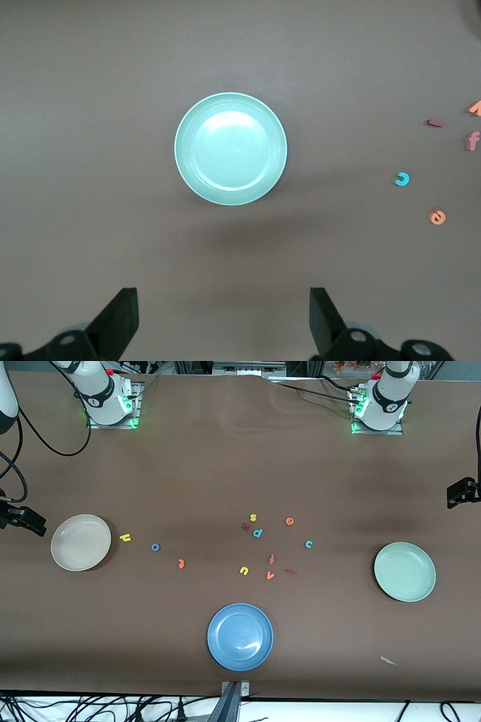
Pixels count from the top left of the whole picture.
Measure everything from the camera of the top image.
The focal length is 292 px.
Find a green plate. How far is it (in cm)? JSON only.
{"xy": [230, 149], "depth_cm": 52.5}
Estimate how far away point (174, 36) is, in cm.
50.2
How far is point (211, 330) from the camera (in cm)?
60.2
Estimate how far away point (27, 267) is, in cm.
59.4
